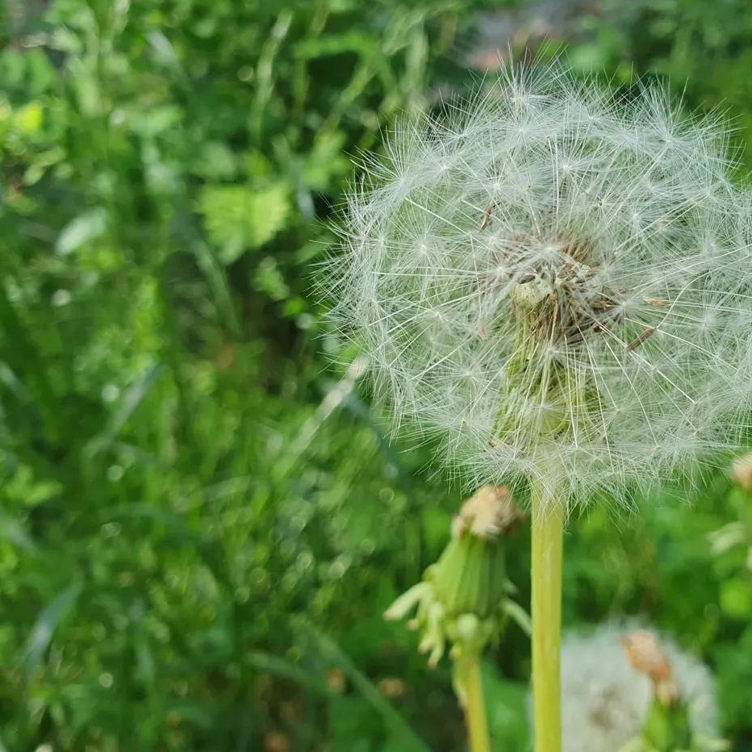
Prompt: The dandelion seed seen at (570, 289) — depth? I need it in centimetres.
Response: 12.9 cm

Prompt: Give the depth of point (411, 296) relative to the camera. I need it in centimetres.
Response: 14.3 cm

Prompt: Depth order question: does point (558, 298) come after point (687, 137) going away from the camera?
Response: No

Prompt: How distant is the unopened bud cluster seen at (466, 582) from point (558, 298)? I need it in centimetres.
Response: 3.8 cm

